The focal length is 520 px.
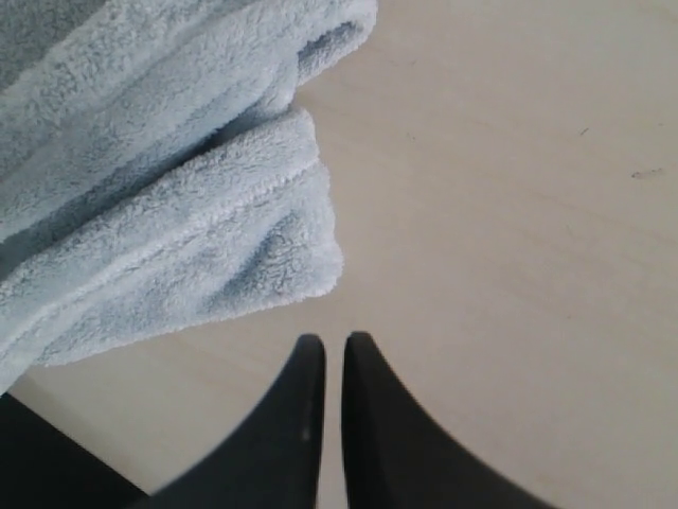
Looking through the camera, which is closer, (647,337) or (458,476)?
(458,476)

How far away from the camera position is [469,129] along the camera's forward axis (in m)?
0.212

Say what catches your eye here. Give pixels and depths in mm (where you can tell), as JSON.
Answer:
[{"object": "table", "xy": [507, 212], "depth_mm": 212}, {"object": "towel", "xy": [159, 190]}]

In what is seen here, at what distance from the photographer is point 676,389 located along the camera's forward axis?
0.659 ft

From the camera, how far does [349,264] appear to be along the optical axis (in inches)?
9.19

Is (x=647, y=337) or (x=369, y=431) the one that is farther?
(x=647, y=337)

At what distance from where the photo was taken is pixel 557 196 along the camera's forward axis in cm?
20.6

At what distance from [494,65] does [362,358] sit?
0.493 ft

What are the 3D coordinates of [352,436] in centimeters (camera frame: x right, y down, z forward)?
(0.3, 3.7, 9.6)

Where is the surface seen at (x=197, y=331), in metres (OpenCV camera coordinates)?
(-0.069, 0.049, 0.260)

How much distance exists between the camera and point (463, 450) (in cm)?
7.4

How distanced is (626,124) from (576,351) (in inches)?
3.52

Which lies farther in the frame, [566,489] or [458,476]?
[566,489]

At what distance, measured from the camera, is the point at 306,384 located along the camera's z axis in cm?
9.1

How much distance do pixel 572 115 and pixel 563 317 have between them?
0.260ft

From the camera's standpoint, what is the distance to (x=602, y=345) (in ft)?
0.679

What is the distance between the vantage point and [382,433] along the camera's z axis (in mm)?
77

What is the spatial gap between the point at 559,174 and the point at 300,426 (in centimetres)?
16.5
